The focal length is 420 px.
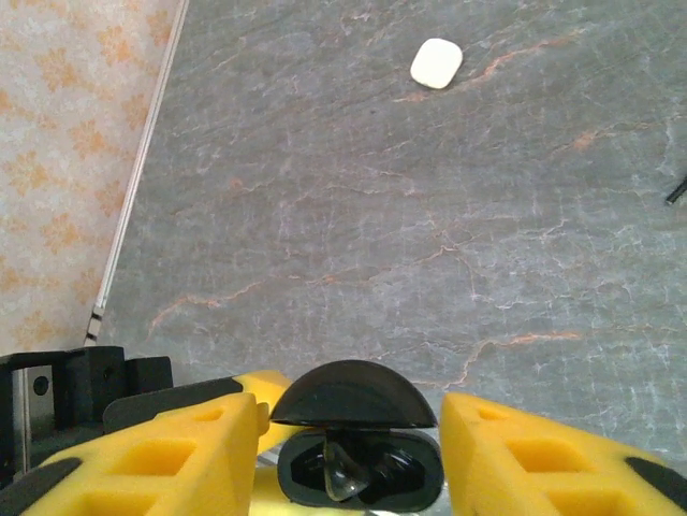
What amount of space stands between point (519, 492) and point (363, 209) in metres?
0.394

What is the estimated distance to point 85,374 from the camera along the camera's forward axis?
0.475ft

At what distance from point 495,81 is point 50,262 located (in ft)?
2.048

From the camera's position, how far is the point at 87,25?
576 mm

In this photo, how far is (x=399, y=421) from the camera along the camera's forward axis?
0.105 m

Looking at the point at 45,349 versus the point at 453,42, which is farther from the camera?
the point at 45,349

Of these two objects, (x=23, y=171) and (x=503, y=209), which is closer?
(x=503, y=209)

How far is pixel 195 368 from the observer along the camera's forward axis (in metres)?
0.503

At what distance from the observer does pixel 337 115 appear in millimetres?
471

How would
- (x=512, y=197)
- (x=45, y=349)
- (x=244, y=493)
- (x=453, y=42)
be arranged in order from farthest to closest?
(x=45, y=349)
(x=453, y=42)
(x=512, y=197)
(x=244, y=493)

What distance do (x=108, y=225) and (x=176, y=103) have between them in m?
0.227

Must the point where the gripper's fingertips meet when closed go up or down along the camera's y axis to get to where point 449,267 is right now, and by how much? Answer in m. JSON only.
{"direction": "up", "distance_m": 0.023}

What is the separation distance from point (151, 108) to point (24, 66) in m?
0.151

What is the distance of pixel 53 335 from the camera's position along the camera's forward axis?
24.26 inches

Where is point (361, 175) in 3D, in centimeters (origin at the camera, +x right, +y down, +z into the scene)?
(1.4, -8.4, 44.8)

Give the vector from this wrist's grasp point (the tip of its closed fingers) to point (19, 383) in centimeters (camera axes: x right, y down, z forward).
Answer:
(-10.2, 0.4, 3.5)

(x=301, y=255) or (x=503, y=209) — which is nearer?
(x=503, y=209)

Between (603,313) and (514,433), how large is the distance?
32.2cm

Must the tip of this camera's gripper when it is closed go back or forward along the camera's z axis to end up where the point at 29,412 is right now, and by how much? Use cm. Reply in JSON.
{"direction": "forward", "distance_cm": 3.4}

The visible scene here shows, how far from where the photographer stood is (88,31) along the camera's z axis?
1.895ft

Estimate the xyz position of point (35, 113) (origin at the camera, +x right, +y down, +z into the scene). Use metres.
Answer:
(-0.407, -0.184, 0.542)

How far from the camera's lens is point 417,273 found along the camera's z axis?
0.407 m

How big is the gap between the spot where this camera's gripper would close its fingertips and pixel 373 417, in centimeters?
1.5

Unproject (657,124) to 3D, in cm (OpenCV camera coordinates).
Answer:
(25.5, -10.7, 34.2)

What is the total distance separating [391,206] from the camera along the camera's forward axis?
0.428 m

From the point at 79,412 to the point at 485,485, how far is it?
139 millimetres

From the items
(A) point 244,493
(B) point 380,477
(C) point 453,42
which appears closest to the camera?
(A) point 244,493
